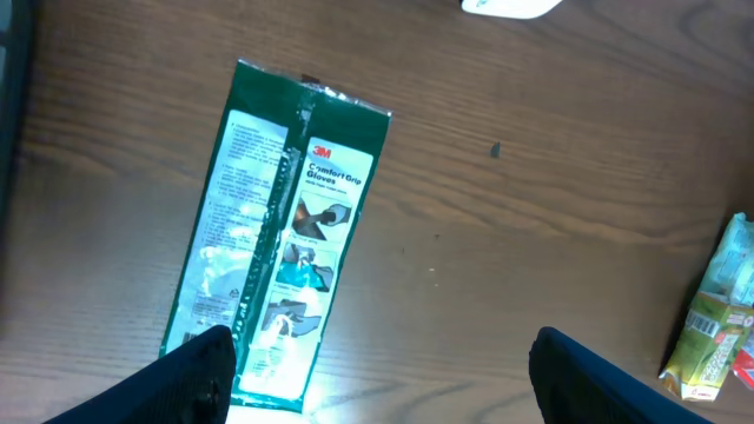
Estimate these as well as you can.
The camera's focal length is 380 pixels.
### Is the green pack near (283, 236) less than 0.1 metres from the gripper's fingertips? Reply YES or NO.
NO.

